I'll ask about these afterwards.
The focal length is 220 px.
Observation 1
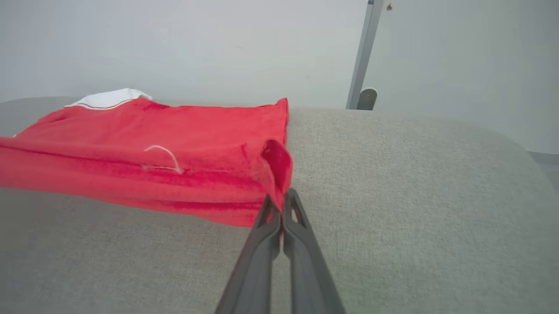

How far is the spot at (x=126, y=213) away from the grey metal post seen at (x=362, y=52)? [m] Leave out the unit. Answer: 0.521
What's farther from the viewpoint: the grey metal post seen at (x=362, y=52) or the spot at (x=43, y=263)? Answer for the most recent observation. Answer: grey metal post seen at (x=362, y=52)
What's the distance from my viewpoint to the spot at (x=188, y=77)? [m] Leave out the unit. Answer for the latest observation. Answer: 0.550
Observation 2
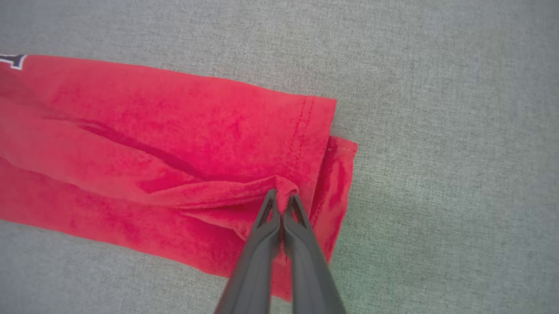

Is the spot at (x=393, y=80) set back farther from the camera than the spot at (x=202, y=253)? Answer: yep
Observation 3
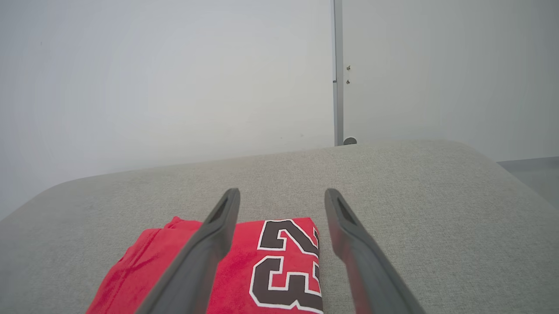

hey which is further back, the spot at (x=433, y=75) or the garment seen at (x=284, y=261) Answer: spot at (x=433, y=75)
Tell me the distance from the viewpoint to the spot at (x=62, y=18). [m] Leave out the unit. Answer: 0.533
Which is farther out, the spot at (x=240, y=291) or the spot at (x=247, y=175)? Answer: spot at (x=247, y=175)
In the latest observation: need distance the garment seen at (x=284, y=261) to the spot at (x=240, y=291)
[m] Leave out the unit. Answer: 0.047
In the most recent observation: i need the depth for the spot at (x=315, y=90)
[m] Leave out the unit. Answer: 0.605
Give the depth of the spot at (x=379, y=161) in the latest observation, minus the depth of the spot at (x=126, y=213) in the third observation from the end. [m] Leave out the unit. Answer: 0.166
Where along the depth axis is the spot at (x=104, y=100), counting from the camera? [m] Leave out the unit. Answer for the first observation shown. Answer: 0.376
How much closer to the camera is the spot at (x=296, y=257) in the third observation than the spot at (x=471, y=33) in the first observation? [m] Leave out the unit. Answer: 0.240
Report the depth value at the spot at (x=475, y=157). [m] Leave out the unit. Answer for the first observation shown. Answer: 0.290
